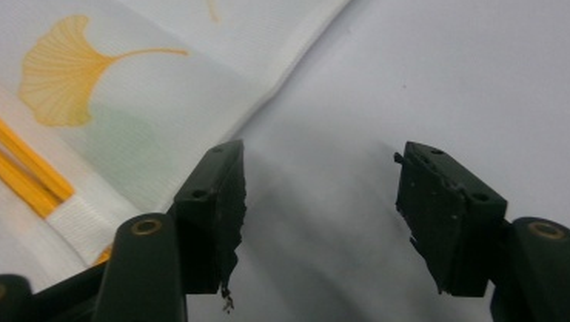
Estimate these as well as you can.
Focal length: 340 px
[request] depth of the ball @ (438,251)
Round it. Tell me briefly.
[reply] I can't tell, because I don't see any ball.
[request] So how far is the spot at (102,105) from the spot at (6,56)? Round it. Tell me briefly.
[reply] As the crow flies, the spot at (102,105) to the spot at (6,56) is 6 centimeters.
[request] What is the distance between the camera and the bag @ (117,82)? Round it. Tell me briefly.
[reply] The depth of the bag @ (117,82) is 15 centimeters.
